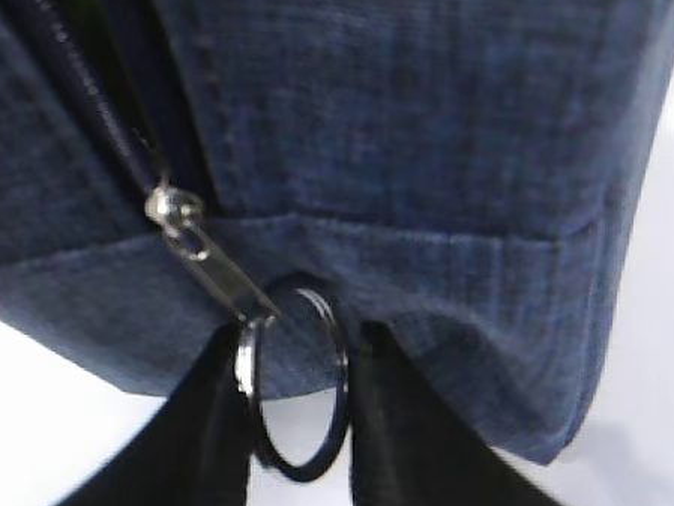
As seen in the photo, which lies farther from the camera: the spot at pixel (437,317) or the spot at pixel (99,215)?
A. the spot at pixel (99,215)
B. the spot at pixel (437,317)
B.
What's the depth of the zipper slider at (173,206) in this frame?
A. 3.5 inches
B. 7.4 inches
A.
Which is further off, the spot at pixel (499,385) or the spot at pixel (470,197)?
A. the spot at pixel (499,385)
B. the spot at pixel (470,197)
A.
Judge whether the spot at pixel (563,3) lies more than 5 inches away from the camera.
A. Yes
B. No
B.
